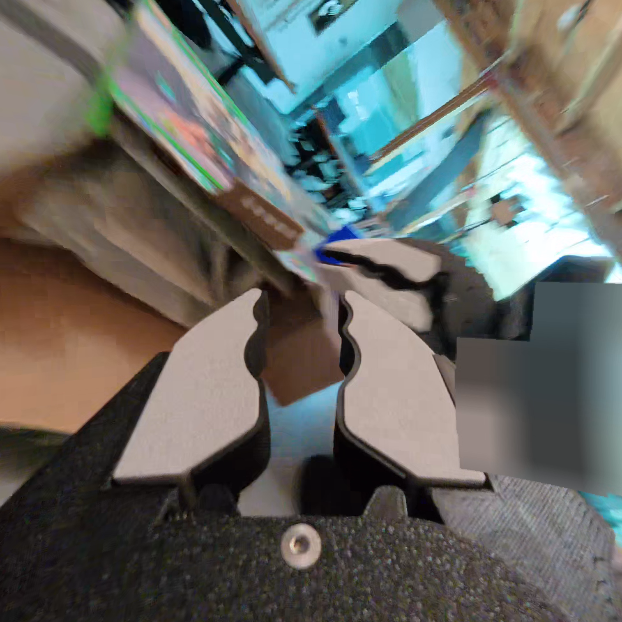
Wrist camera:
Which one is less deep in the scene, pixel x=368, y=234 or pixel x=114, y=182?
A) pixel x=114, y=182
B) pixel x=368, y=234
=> A)
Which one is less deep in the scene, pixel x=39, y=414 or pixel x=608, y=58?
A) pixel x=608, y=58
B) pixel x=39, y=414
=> B)
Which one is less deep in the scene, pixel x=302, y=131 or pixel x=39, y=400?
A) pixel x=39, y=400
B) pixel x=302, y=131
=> A)
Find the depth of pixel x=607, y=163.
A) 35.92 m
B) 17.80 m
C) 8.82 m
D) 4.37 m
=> D)
